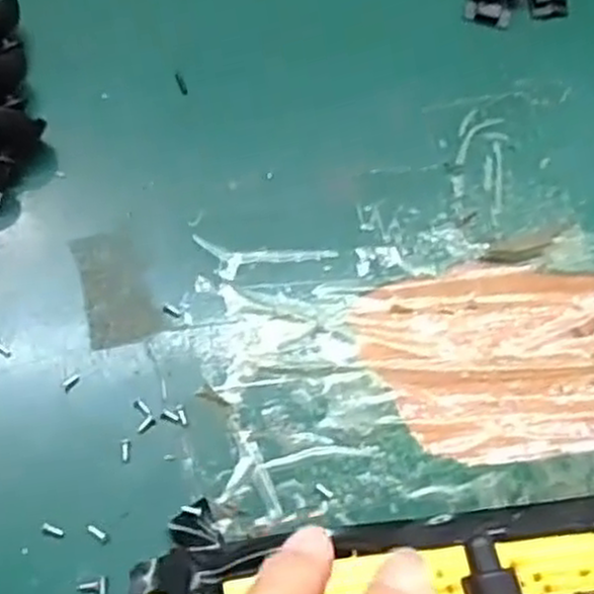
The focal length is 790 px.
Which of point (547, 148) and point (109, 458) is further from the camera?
point (547, 148)

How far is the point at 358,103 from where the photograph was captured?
326 mm

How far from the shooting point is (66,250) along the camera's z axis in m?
0.279

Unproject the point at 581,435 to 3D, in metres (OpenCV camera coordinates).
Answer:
(0.094, 0.047, 0.276)

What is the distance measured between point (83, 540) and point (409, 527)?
0.103 m

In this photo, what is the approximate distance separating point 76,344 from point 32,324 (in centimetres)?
1.7

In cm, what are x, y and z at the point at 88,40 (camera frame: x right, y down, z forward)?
(-8.7, -10.7, 32.3)

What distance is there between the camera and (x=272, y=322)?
27.8 cm

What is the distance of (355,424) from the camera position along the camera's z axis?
266 mm

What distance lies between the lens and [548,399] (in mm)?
282

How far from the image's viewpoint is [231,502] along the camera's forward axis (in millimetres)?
248

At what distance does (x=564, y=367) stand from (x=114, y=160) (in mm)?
181

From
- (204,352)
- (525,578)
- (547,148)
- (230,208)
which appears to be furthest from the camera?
(547,148)

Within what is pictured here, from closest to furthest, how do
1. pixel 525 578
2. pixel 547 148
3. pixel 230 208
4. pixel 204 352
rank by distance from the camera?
pixel 525 578 < pixel 204 352 < pixel 230 208 < pixel 547 148

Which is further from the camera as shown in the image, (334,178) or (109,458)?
(334,178)

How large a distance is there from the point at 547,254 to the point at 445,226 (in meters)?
0.038

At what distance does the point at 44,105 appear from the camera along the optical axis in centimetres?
30.7

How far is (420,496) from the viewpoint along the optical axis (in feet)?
0.851

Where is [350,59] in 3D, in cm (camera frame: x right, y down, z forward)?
(2.1, -9.9, 33.5)

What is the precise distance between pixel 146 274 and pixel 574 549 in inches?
6.43

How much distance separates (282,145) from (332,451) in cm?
12.4

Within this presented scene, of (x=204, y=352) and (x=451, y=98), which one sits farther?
(x=451, y=98)

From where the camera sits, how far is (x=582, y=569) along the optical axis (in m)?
0.242
